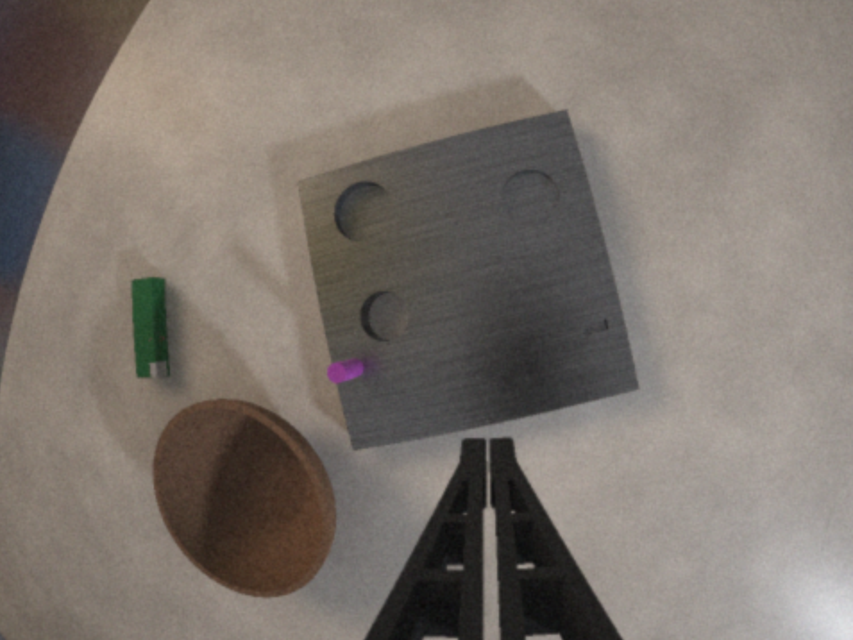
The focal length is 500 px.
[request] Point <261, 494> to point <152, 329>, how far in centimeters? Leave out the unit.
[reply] 11
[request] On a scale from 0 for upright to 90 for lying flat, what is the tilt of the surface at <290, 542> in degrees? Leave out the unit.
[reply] 49
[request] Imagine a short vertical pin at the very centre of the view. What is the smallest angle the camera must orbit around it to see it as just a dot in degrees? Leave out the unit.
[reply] 11
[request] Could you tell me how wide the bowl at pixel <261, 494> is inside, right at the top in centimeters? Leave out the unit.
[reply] 9
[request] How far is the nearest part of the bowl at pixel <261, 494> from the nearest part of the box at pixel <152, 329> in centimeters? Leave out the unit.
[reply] 4
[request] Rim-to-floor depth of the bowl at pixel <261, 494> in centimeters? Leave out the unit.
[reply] 3
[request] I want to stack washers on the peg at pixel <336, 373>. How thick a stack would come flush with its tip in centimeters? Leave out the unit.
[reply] 2
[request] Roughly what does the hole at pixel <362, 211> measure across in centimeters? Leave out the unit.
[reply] 3
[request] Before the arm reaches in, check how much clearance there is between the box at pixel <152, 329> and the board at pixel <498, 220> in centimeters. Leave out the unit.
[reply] 10
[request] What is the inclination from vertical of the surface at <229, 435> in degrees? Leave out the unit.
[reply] 51
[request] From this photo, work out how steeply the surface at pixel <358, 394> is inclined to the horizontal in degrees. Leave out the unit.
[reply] 0
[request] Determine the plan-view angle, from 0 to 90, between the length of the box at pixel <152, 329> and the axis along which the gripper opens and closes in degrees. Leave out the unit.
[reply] 87
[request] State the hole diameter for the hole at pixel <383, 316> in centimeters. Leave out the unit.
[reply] 2
